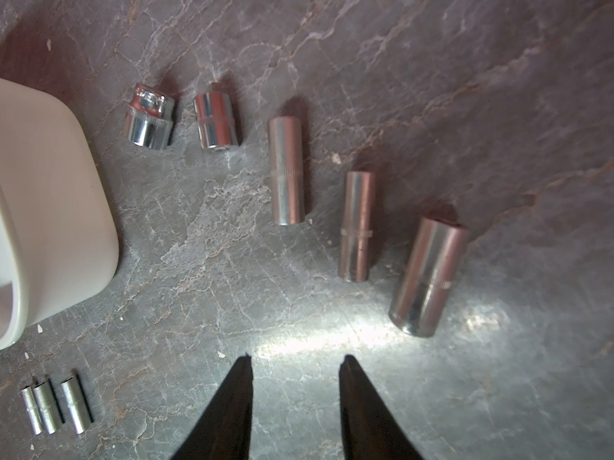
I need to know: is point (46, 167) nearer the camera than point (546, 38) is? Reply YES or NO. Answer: NO
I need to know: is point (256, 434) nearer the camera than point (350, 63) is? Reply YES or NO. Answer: NO
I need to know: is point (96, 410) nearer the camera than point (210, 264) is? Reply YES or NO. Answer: NO
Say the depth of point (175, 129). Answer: About 15.6 centimetres
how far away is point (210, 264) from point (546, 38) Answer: About 18.6 centimetres
